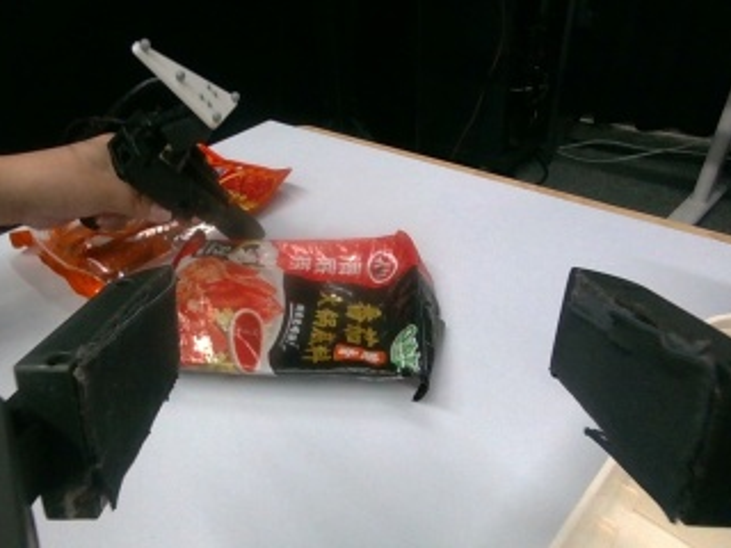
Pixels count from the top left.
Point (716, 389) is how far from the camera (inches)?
Depth: 2.6 in.
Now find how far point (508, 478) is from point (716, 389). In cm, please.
22.2 cm
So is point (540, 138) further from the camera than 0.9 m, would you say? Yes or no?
Yes
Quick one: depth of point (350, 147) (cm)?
63.5 cm or so.
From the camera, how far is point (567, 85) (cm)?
It's 157.2 cm away.
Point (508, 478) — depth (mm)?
Roughly 266 mm from the viewpoint.
